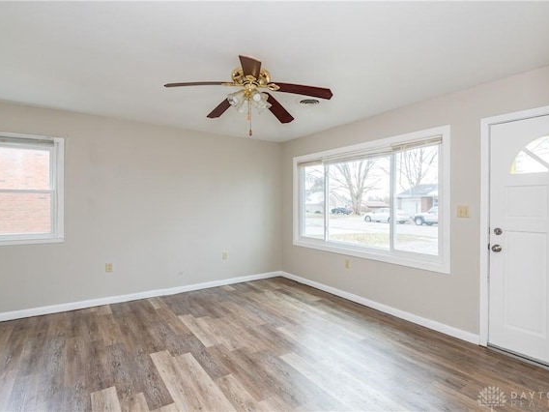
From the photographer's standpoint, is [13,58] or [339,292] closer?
[13,58]

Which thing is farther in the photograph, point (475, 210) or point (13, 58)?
point (475, 210)

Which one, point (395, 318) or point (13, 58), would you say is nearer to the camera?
point (13, 58)

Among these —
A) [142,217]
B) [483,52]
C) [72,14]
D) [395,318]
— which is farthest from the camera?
[142,217]

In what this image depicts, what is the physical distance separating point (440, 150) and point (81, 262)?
442cm

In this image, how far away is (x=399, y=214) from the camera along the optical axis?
12.0 feet

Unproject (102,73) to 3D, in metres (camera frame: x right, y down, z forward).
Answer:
(-1.49, -1.15, 2.65)

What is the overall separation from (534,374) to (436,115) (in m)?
2.42

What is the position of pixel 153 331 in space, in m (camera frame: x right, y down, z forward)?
(-1.26, 1.30, 3.16)

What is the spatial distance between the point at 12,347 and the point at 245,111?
10.7 ft

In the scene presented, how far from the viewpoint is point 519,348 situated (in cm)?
260

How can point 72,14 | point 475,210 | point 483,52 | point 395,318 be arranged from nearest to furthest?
point 72,14, point 483,52, point 475,210, point 395,318

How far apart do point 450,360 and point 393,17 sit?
264 centimetres

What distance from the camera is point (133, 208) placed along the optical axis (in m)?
4.19

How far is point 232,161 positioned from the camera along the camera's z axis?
5.03 m

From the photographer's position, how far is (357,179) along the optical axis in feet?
14.0

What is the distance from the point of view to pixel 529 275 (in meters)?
2.57

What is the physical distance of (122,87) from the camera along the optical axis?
2945 mm

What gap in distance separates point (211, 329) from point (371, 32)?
3029mm

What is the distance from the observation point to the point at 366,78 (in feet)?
8.92

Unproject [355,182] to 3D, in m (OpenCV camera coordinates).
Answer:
(1.14, -0.34, 4.29)

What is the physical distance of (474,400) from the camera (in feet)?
6.64

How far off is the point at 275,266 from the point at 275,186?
57.3 inches
